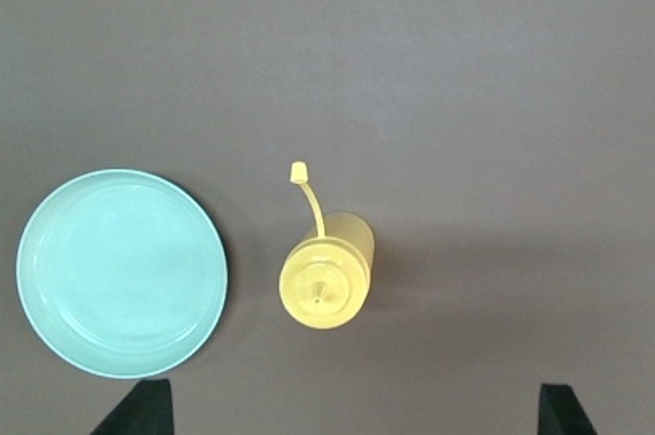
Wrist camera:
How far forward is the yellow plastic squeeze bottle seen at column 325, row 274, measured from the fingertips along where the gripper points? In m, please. ~0.257 m
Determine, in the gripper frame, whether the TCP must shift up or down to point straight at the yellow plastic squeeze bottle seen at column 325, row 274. down
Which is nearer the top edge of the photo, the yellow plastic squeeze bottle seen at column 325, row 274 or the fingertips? the yellow plastic squeeze bottle seen at column 325, row 274
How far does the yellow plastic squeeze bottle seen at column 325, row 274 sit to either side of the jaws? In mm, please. 39 mm left
